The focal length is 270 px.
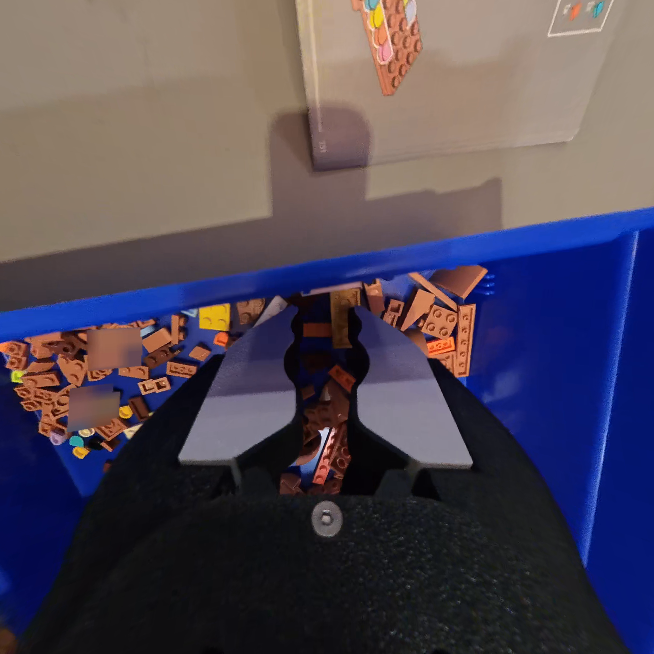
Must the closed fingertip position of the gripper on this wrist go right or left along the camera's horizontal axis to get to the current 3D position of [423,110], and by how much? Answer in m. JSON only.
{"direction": "right", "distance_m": 0.043}

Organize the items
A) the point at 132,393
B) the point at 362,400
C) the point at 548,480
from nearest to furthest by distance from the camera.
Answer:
the point at 362,400 < the point at 548,480 < the point at 132,393

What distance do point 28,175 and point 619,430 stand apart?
262mm

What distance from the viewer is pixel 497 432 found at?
0.07 metres

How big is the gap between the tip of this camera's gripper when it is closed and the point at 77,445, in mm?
176

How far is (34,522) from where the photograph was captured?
0.514ft

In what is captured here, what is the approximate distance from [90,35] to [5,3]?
0.109 ft

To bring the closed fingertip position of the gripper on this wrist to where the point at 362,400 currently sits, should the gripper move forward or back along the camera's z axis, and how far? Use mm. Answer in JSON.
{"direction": "back", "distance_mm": 66}

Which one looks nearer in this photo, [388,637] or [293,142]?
[388,637]

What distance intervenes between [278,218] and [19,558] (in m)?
0.23

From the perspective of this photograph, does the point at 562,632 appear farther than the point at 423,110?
No

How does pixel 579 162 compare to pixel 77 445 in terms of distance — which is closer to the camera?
pixel 579 162

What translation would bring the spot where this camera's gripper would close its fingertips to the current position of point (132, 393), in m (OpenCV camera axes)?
(-0.116, 0.048, 0.019)

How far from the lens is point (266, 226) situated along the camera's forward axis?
0.14 m

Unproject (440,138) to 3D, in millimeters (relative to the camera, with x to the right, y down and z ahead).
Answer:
(53, -89, 129)

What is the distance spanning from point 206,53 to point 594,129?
0.606ft

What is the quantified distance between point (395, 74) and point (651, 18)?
0.12 meters

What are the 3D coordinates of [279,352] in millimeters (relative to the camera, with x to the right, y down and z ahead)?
(-17, 9, 96)

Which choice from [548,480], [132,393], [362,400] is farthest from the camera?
[132,393]

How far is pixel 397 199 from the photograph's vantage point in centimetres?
14.0

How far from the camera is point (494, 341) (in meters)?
0.14

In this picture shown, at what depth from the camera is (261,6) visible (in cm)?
11.6

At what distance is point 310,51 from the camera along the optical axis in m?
0.11

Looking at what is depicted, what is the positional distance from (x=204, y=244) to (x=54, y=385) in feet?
0.41

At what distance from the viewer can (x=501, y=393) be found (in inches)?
5.43

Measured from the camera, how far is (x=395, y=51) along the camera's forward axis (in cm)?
10.8

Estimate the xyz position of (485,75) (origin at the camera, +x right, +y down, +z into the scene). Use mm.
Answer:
(67, -106, 116)
